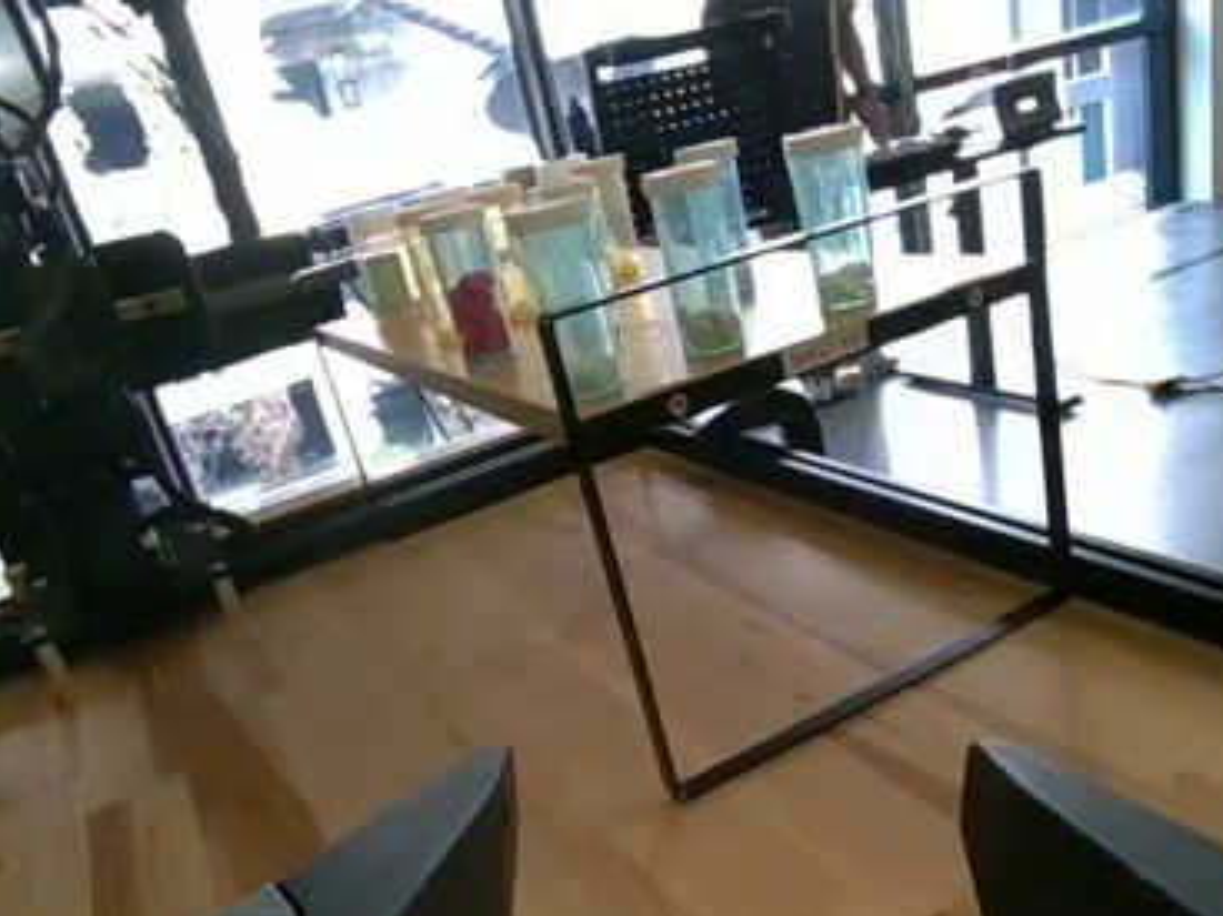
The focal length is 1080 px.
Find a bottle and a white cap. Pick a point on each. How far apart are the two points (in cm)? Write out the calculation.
Bottle: at (681, 188), depth ≈ 37.4 cm
White cap: at (828, 138), depth ≈ 37.5 cm
Offset in the image plane ≈ 5.4 cm
Depth offset = 37.5 - 37.4 = 0.1 cm
Total distance = √(offset in the image plane² + depth offset²) = √(5.4² + 0.1²) = 5.4 cm
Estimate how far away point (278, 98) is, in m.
3.388
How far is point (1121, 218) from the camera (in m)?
4.755
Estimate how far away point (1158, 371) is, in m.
3.215
